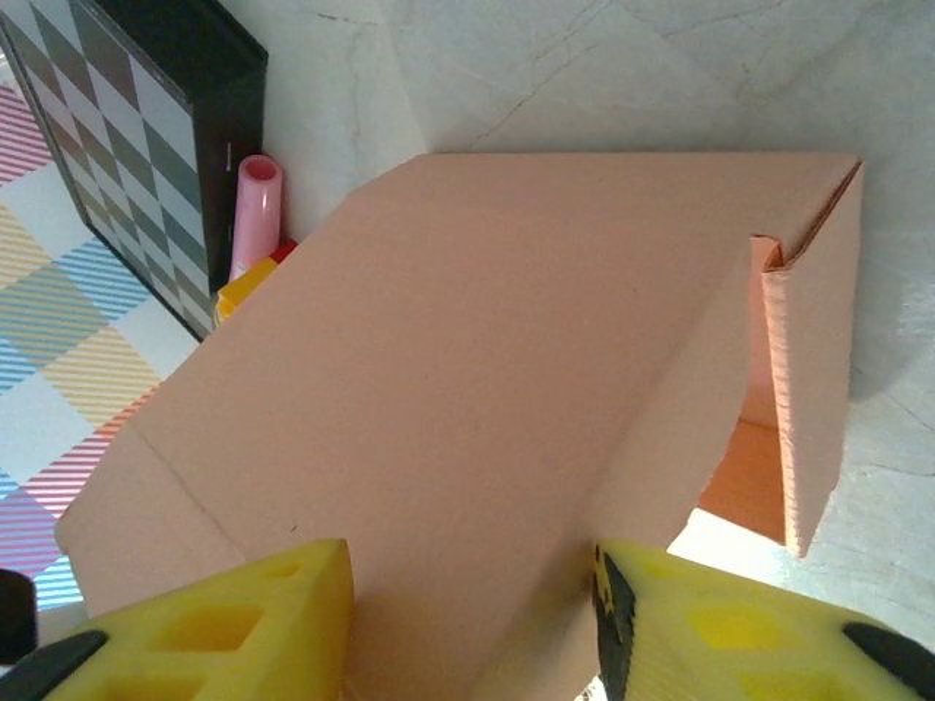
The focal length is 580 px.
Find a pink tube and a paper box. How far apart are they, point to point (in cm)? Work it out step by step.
Pink tube: pixel (257, 215), depth ≈ 32.0 cm
Paper box: pixel (498, 371), depth ≈ 11.8 cm
Offset in the image plane ≈ 14.6 cm
Depth offset = 32.0 - 11.8 = 20.2 cm
Straight-line distance = √(offset in the image plane² + depth offset²) = √(14.6² + 20.2²) = 24.9 cm
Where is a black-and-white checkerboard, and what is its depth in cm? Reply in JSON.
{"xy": [119, 123], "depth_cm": 30.9}
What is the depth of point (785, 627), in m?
0.064
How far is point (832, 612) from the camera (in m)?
0.066
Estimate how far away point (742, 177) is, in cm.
12.9
